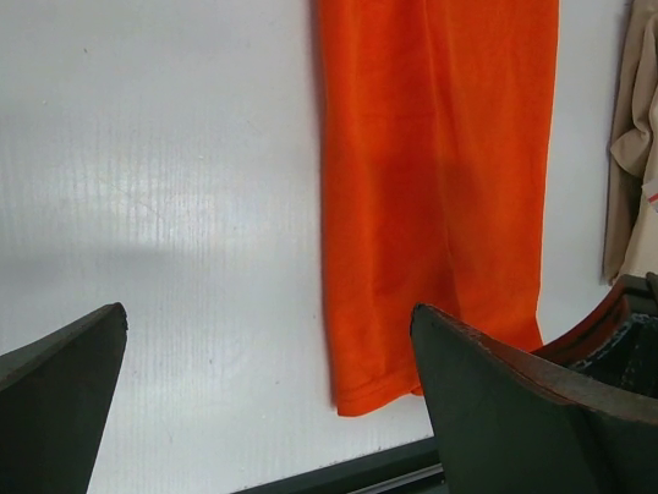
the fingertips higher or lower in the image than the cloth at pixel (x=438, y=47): Lower.
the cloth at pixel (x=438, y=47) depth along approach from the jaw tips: 21 cm.
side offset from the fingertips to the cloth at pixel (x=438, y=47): Right by 11 cm.
